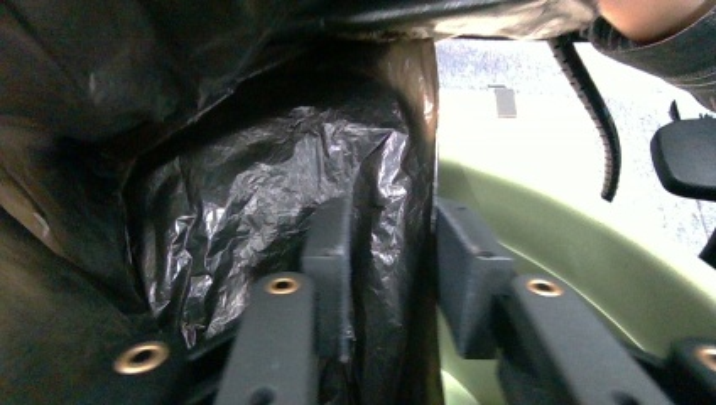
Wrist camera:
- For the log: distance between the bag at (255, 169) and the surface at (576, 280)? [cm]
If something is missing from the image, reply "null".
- ~10.3 cm
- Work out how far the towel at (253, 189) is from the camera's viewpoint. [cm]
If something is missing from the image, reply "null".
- null
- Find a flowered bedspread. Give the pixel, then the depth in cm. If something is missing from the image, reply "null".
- null
